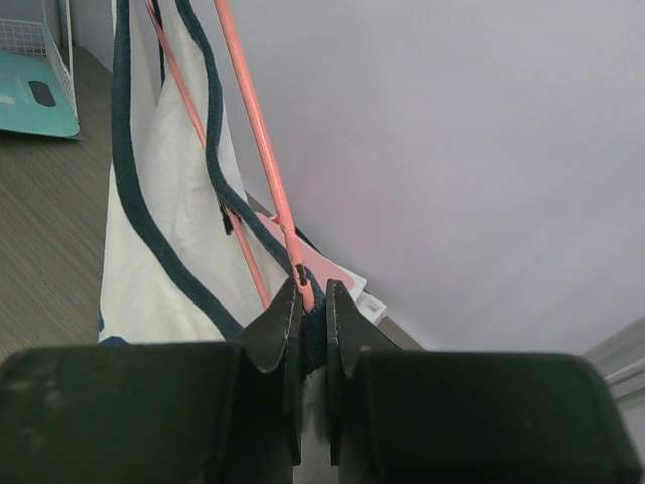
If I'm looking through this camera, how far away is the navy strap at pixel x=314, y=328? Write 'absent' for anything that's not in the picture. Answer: 114 millimeters
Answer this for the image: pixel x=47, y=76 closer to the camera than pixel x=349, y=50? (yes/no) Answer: No
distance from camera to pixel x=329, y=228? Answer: 706 millimeters
